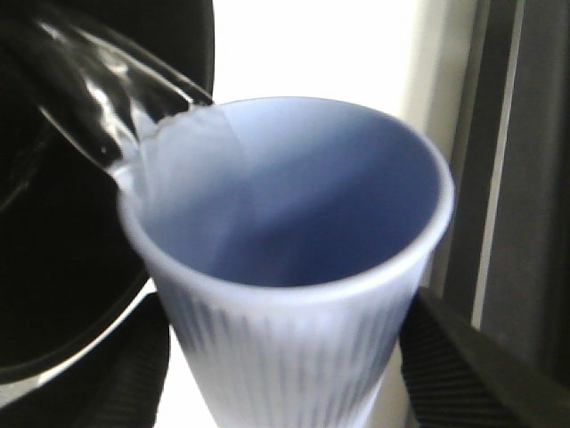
The camera is separated from the spot at pixel (517, 114) by 0.360 metres.
The spot at pixel (346, 35) is at a depth of 0.447 metres.
When the spot at pixel (271, 371) and the spot at pixel (234, 186) are compared by camera distance, the farther is the spot at pixel (234, 186).
The spot at pixel (186, 196) lies at roughly 0.147 metres from the camera.
The range from the camera to the spot at pixel (552, 340) is 0.350 metres.
The distance of the spot at pixel (552, 340) from the spot at pixel (517, 114) is about 0.183 metres.
As the crow flies, the spot at pixel (34, 76) to the spot at pixel (346, 35) is 0.355 metres.
